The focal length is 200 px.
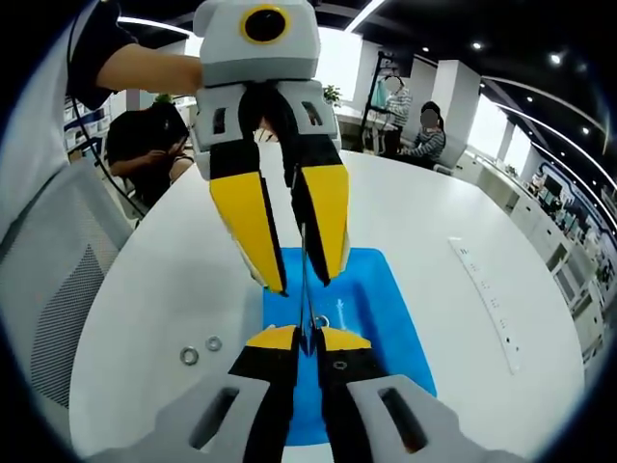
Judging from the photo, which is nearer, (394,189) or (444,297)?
(444,297)

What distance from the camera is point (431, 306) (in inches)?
8.69

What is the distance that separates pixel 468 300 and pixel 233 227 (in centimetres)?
32.9

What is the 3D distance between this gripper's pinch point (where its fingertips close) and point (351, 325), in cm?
8.4

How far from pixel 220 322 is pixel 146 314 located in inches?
3.61

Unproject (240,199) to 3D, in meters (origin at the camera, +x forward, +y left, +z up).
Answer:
(0.074, 0.026, 0.014)

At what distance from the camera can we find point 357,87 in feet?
10.75

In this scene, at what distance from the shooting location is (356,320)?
19.7 centimetres

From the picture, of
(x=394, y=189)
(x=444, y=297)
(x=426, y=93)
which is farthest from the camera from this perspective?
(x=426, y=93)

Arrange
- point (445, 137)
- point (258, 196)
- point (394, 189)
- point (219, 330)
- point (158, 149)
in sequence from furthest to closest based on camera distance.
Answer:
point (445, 137)
point (158, 149)
point (394, 189)
point (219, 330)
point (258, 196)

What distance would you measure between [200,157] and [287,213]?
0.25 meters

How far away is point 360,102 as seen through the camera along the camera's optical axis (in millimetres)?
3474

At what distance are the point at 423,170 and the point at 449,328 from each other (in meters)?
0.67

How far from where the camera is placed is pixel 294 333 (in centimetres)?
9.9

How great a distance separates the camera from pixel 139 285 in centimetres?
17.9

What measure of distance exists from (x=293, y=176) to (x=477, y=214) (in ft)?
2.17

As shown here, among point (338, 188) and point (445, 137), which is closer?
point (338, 188)

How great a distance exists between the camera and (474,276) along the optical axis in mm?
271

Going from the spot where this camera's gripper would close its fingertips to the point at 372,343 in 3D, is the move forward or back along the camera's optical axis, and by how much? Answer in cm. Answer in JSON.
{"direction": "forward", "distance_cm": 5.2}

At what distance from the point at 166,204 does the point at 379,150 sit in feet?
7.57

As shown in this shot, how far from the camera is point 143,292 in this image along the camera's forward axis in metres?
0.17

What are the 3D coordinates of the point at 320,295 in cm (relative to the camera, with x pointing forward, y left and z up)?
(21.7, -1.2, -6.6)

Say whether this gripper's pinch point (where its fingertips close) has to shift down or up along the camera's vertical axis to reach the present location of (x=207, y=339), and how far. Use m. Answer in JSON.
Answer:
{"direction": "down", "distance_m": 0.038}

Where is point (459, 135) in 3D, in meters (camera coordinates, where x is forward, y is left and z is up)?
(2.932, -3.035, 2.022)

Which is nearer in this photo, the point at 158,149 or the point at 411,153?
the point at 158,149

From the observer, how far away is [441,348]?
173 millimetres

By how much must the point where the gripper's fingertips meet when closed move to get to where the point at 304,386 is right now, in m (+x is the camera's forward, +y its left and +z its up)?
(0.015, 0.009, -0.068)
